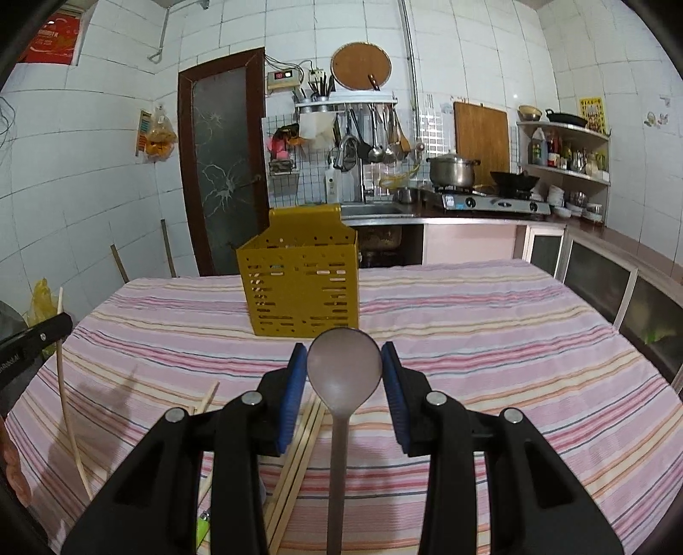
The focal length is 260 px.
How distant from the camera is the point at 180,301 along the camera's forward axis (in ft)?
1.496

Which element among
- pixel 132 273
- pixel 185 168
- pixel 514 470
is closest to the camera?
pixel 514 470

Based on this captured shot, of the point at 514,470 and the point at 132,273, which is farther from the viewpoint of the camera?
the point at 132,273

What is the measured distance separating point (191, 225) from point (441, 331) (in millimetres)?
1841

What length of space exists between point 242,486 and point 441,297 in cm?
42.1

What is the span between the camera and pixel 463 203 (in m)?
1.098

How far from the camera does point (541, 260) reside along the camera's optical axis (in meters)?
1.154

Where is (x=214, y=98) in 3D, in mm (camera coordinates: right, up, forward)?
(-850, 1211, 1289)

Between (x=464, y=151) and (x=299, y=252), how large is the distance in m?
1.611

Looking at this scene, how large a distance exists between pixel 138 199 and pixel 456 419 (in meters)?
1.946

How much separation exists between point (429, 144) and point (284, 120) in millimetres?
908

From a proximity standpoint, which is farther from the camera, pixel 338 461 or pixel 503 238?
pixel 503 238

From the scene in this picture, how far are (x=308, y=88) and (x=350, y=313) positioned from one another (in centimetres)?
152.8

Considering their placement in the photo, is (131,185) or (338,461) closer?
(338,461)

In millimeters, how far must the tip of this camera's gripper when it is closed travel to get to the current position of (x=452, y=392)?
180

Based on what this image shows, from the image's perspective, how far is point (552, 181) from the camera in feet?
4.627

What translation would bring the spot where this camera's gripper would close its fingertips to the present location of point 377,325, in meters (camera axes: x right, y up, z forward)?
(0.048, -0.028, 0.237)

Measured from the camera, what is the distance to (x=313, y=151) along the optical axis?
144.8 cm

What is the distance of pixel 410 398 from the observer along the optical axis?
0.081 m

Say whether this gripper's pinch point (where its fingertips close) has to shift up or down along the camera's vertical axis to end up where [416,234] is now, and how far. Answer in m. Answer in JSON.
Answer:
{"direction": "up", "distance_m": 0.245}

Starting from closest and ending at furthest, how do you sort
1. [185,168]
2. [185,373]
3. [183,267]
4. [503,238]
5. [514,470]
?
[514,470]
[185,373]
[503,238]
[185,168]
[183,267]

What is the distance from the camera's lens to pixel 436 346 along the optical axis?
31.2 centimetres

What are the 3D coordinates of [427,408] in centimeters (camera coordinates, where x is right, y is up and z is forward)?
(2.7, -4.1, 7.4)

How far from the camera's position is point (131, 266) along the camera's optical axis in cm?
125.7

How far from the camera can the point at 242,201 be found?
1.596 metres

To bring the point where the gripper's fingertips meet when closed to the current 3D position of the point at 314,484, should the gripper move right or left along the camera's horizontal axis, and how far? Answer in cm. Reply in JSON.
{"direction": "left", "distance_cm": 2.3}

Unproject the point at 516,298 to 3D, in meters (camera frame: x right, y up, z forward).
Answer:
(0.306, -0.032, 0.390)
